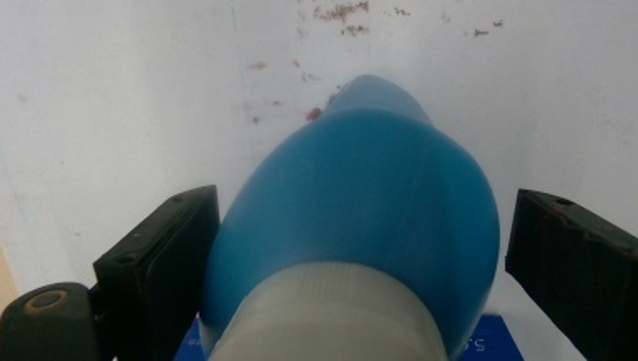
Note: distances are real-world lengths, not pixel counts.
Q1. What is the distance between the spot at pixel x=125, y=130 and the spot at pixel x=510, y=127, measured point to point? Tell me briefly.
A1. About 0.241 metres.

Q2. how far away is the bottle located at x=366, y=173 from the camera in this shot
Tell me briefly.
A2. About 0.062 metres from the camera.

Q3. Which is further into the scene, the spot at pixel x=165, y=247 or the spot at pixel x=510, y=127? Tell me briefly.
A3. The spot at pixel x=510, y=127, by depth.

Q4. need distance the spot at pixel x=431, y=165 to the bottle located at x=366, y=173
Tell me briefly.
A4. Roughly 0.012 metres.

